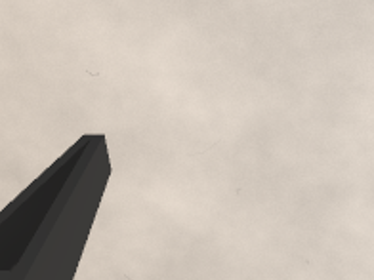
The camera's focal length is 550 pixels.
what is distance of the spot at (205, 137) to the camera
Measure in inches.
Roughly 10.6 inches.
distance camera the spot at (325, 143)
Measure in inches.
The spot at (325, 143) sits about 9.9 inches away.
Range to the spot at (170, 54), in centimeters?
25.5 centimeters from the camera.
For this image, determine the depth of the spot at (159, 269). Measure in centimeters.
The spot at (159, 269) sits about 31.2 centimeters away.
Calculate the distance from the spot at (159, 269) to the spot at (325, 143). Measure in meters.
It comes to 0.119 meters.
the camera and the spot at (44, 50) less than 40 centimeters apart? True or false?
true
